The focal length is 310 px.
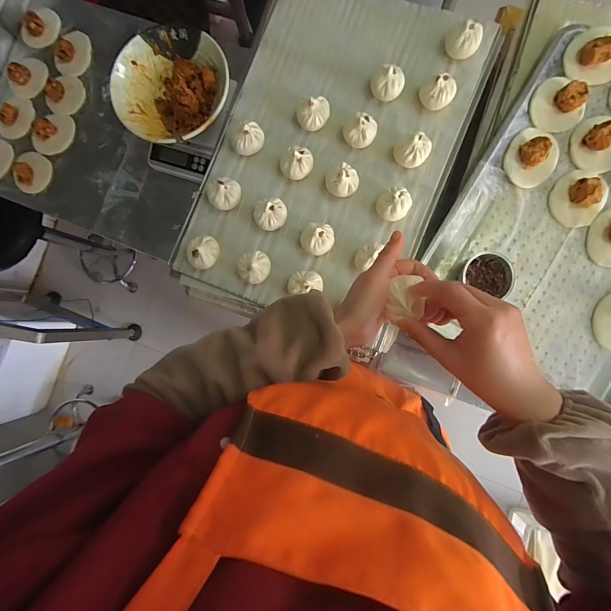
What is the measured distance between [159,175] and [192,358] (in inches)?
21.19

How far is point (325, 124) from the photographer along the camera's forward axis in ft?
1.805

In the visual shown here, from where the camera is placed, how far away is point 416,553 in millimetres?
173

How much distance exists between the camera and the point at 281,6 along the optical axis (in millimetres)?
563

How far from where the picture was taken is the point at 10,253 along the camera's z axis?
2.616ft

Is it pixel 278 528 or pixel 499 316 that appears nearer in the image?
pixel 278 528

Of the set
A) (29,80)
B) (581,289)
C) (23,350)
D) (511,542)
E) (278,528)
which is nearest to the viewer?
(278,528)

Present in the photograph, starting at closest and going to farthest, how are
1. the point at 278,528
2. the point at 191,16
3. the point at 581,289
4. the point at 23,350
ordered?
the point at 278,528
the point at 581,289
the point at 191,16
the point at 23,350

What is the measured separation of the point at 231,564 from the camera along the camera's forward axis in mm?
166

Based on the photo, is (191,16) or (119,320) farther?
(119,320)

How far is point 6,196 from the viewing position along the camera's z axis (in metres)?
0.703

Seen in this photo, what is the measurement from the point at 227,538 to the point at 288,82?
657 millimetres

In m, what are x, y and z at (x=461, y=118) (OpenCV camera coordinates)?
(0.260, -0.313, 0.525)

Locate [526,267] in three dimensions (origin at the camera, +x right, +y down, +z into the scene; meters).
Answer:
(0.370, -0.063, 0.528)

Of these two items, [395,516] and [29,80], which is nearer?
[395,516]

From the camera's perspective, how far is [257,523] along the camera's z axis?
18.0 centimetres

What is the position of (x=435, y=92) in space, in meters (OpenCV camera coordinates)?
(0.206, -0.338, 0.499)

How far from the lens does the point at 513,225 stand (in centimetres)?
52.9

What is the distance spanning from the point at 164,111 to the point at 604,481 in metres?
0.819

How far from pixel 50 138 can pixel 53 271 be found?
30.24 inches

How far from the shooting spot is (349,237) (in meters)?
0.540

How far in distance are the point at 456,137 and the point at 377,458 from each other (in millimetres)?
529

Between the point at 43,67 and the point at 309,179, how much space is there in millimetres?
692
